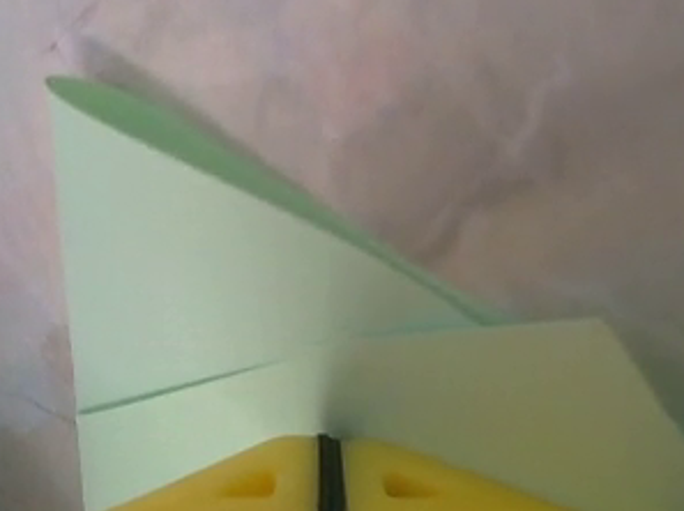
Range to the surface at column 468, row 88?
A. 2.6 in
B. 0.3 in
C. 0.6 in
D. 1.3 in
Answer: A
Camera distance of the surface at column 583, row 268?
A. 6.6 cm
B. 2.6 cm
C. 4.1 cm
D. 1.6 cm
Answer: A
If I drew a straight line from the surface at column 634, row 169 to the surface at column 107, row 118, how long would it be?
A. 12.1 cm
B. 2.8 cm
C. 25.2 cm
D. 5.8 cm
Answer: D
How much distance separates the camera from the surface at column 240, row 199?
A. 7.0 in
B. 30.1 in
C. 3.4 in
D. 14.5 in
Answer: C
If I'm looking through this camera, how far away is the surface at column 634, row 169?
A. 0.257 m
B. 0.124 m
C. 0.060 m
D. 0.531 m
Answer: C
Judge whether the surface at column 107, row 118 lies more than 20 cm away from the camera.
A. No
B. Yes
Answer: A
